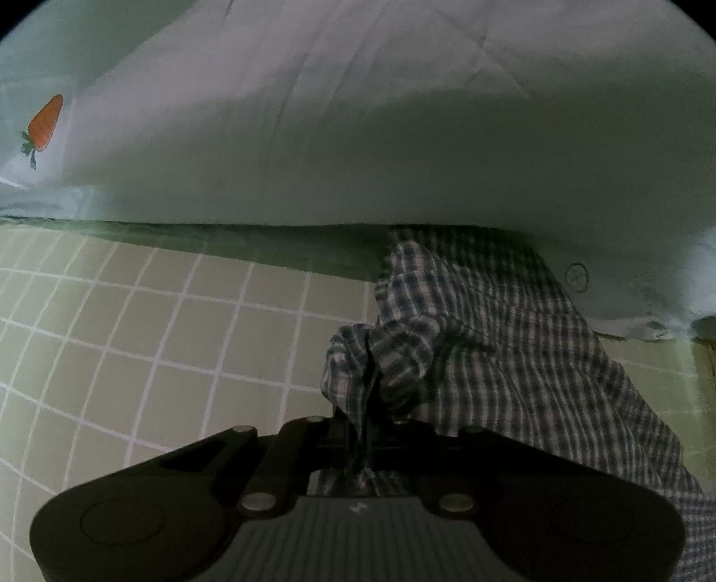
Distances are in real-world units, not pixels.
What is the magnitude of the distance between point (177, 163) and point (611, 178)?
23.5cm

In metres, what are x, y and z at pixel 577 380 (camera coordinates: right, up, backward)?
(0.137, -0.035, -0.177)

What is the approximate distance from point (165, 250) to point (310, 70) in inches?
6.31

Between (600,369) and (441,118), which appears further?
(600,369)

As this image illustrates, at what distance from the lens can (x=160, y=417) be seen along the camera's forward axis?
14.5cm

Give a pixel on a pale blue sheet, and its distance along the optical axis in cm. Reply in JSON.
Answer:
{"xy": [358, 134], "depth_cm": 13.0}

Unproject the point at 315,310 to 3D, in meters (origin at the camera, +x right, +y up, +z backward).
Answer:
(-0.026, 0.009, -0.198)

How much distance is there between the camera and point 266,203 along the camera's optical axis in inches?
6.88

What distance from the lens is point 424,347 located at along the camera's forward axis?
13.9cm

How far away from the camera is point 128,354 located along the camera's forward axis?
15.9 cm

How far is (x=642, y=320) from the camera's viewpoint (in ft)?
0.810

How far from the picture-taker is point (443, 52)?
93 mm

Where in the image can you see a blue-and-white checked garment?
(492, 349)

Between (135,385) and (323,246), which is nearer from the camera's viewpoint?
(135,385)

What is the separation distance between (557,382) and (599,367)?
0.044 m

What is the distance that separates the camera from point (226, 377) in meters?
0.165

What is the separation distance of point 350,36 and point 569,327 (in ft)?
0.699

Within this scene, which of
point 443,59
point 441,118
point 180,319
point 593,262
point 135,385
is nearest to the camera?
point 443,59

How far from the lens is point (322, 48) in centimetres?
9.7
